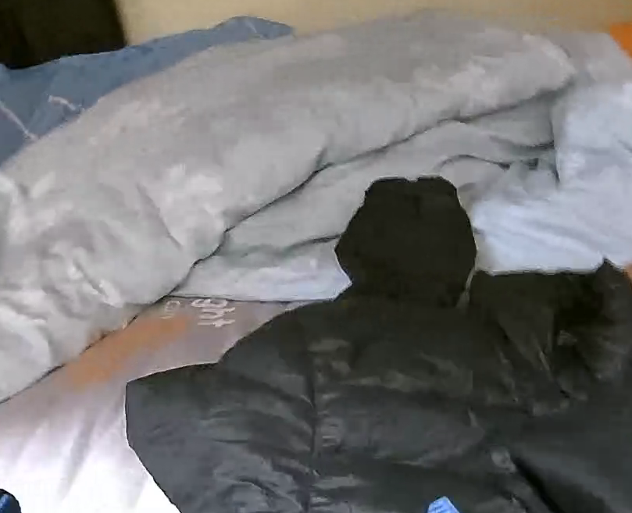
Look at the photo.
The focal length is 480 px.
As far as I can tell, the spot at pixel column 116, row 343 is 47.0 cm from the camera.
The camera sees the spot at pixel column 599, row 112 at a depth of 55.8 cm.
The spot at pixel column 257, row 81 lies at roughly 62.3 cm from the camera.
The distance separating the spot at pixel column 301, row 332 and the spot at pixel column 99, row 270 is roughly 32.1 cm.
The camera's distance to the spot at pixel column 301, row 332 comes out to 28.0 cm.
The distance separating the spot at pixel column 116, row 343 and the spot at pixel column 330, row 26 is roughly 75.9 cm.
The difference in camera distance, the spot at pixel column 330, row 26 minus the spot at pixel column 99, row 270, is 40.8 cm.
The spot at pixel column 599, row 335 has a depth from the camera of 30.5 cm.
